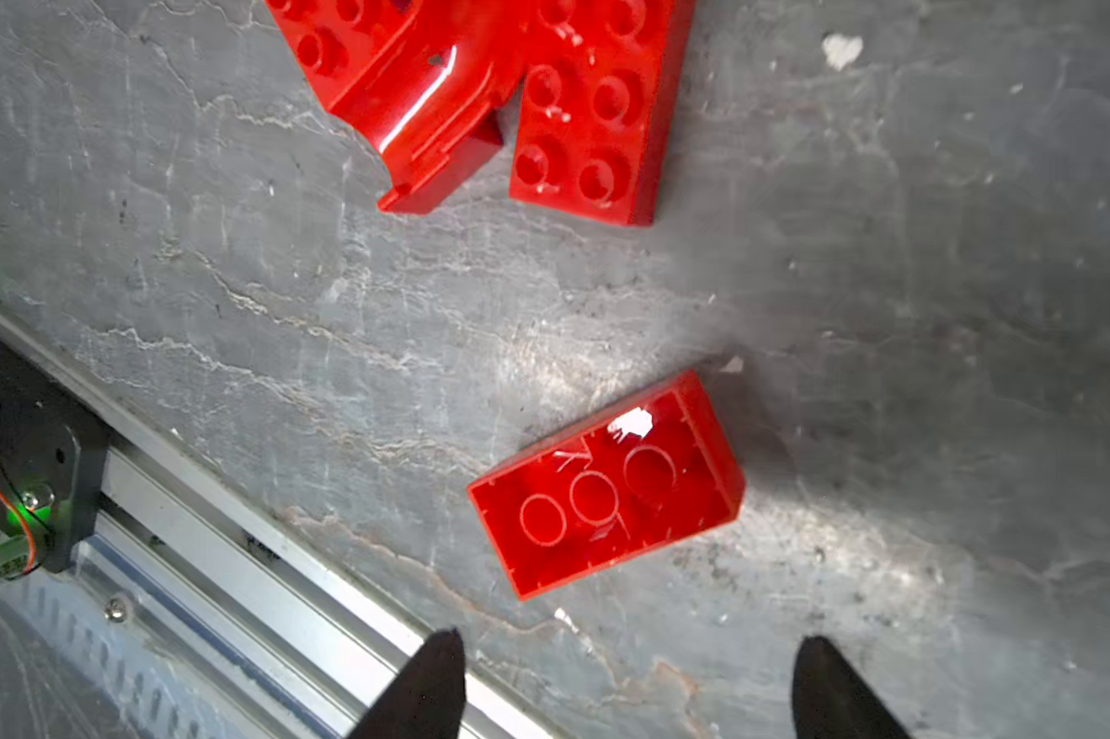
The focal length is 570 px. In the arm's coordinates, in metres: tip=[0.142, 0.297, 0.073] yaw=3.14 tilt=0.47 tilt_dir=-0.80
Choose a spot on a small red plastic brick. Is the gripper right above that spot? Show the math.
Small red plastic brick: pixel (607, 483)
Going straight down, the gripper lands at: (681, 548)
Offset right in the image ≈ -0.019 m
Offset up in the image ≈ 0.011 m
Image right, in the arm's axes = (cos(yaw), sin(yaw)) = (cos(3.14), sin(3.14)) = (-1.000, 0.002)
Image up, in the arm's axes = (-sin(yaw), cos(yaw)) = (-0.002, -1.000)
Move = offset right × image right + offset up × image up = -0.019 × (-1.000, 0.002) + 0.011 × (-0.002, -1.000) = (0.019, -0.011) m
Goal = tip + move = (0.142, 0.297) + (0.019, -0.011) = (0.161, 0.286) m
Distance to move = √(0.019² + (-0.011)²) = 0.022 m
Lined up (within 0.02 m)? 0.022 ≥ 0.02, so no
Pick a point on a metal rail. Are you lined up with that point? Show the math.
Metal rail: pixel (293, 592)
Going straight down, the gripper lands at: (681, 548)
Offset right in the image ≈ -0.152 m
Offset up in the image ≈ -0.052 m
Image right, in the arm's axes = (cos(yaw), sin(yaw)) = (cos(3.14), sin(3.14)) = (-1.000, 0.002)
Image up, in the arm's axes = (-sin(yaw), cos(yaw)) = (-0.002, -1.000)
Move = offset right × image right + offset up × image up = -0.152 × (-1.000, 0.002) + (-0.052) × (-0.002, -1.000) = (0.152, 0.052) m
Goal = tip + move = (0.142, 0.297) + (0.152, 0.052) = (0.294, 0.349) m
Distance to move = √(0.152² + 0.052²) = 0.161 m
Lined up (within 0.02 m)? 0.161 ≥ 0.02, so no
